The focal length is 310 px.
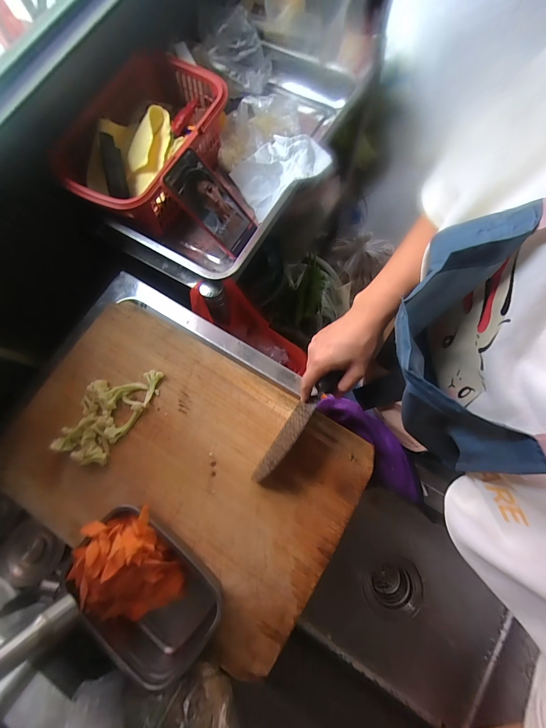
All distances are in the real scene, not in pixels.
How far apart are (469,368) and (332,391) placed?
176 mm

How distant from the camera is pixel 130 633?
379 millimetres

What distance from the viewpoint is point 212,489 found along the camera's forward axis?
424 mm

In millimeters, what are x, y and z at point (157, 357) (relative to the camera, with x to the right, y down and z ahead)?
(-177, -9, 473)

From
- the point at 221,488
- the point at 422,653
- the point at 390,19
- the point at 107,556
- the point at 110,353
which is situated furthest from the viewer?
the point at 390,19

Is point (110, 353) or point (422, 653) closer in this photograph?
point (110, 353)

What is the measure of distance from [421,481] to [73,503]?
499 mm

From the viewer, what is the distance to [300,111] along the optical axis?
630 millimetres

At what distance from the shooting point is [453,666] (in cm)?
55.4

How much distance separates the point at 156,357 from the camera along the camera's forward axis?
0.473 m

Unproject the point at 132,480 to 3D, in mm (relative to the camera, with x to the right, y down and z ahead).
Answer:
(-197, 164, 433)

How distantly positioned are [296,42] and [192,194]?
0.448m

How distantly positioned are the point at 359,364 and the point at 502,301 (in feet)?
0.552

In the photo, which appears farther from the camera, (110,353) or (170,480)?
(110,353)

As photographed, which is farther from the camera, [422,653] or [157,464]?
[422,653]

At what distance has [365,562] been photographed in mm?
602

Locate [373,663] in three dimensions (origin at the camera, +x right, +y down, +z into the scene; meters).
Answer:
(0.180, 0.534, 0.551)

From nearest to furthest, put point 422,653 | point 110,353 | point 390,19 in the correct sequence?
point 110,353, point 422,653, point 390,19

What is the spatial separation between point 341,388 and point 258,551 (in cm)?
24.0

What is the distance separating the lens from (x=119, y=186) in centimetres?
47.6

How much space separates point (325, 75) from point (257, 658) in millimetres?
952

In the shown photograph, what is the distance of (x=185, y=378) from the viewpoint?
46.4 centimetres

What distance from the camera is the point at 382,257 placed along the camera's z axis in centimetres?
107.3
